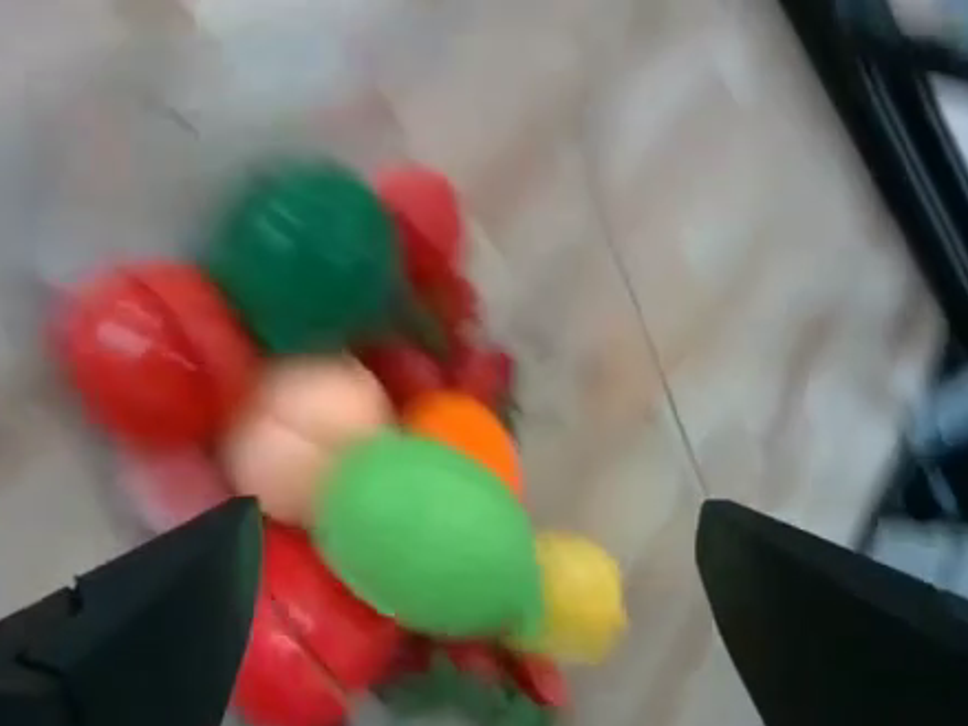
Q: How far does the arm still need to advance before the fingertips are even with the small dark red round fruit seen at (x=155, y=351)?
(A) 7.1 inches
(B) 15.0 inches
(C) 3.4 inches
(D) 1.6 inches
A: C
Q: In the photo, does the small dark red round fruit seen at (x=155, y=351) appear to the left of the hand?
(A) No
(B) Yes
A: B
